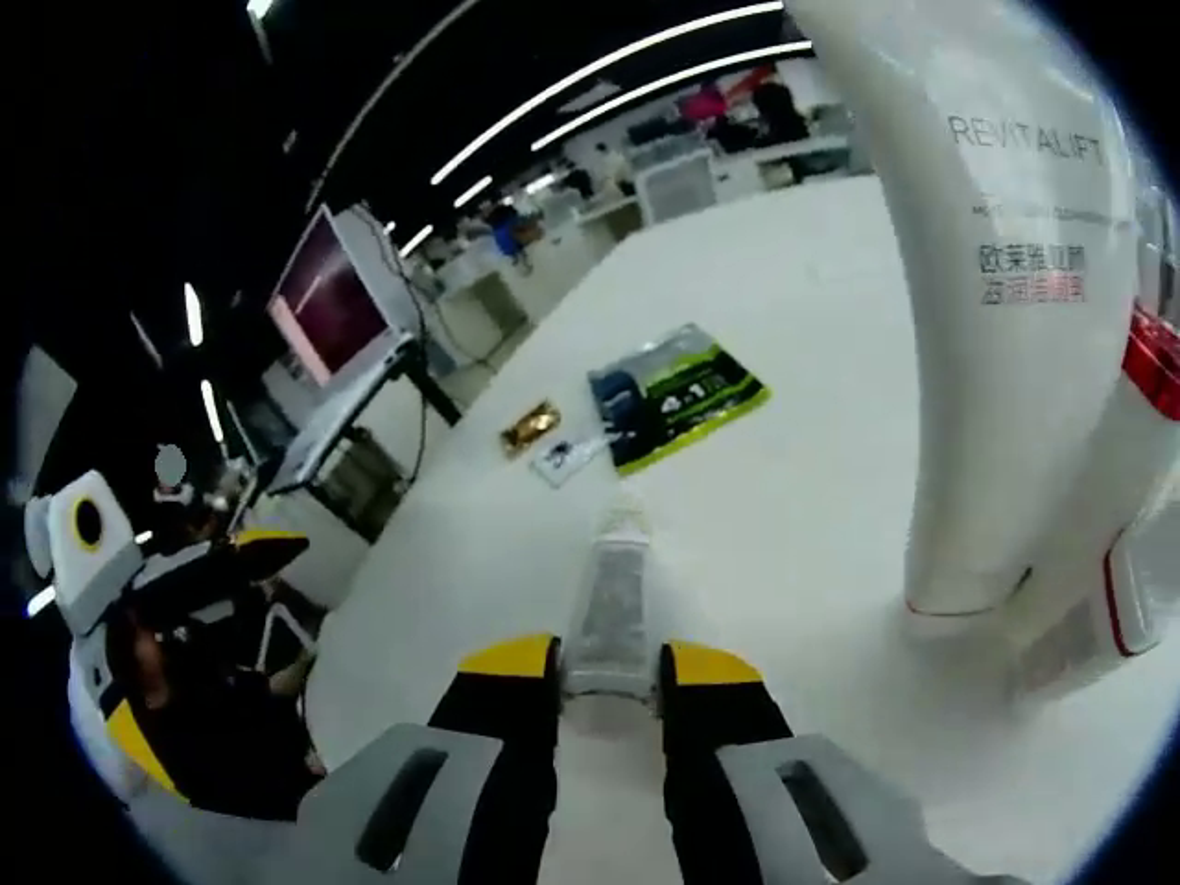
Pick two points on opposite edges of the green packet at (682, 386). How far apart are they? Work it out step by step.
Actual size ≈ 11.5 cm
Edge pixels: (605, 426), (734, 360)
Size in pixels = √((734 - 605)² + (426 - 360)²) = 145 px
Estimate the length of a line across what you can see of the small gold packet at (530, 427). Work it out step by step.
Actual size ≈ 6.4 cm
Edge pixels: (504, 447), (556, 408)
Size in pixels = √((556 - 504)² + (447 - 408)²) = 65 px
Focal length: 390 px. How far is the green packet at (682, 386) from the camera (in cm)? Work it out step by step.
Depth = focal length × actual size / size in pixels = 390 × 11.5 / 145 = 30.9 cm
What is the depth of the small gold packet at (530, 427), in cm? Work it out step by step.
Depth = focal length × actual size / size in pixels = 390 × 6.4 / 65 = 38.4 cm
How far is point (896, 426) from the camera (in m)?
0.176
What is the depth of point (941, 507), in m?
0.064
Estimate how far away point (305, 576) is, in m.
1.221
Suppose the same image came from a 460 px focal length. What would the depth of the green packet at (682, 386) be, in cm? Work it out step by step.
Depth = focal length × actual size / size in pixels = 460 × 11.5 / 145 = 36.5 cm
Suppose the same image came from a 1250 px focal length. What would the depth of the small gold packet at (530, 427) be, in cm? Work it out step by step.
Depth = focal length × actual size / size in pixels = 1250 × 6.4 / 65 = 123.1 cm
